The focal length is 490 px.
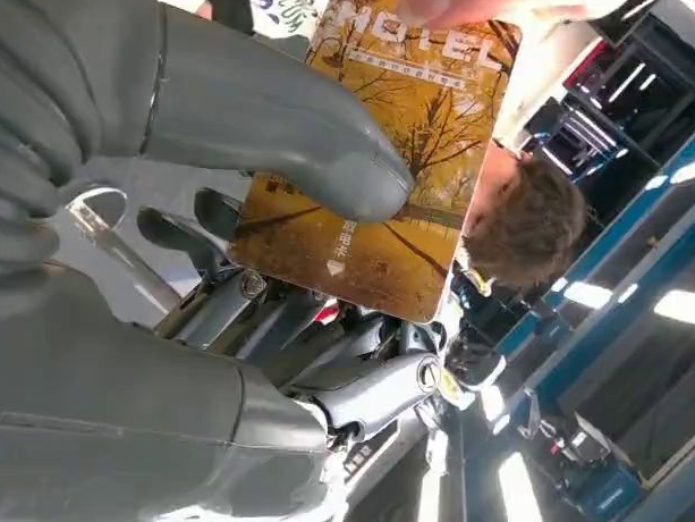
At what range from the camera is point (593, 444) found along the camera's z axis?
70.88 inches

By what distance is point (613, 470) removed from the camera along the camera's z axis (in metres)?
1.768

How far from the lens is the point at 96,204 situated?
2.028m

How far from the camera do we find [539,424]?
1931 mm

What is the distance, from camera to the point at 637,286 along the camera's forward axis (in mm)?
3356

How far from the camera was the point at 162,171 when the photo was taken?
2.198 meters

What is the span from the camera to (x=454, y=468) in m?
3.975

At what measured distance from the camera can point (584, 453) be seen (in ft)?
5.939

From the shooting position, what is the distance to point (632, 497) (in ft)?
5.735
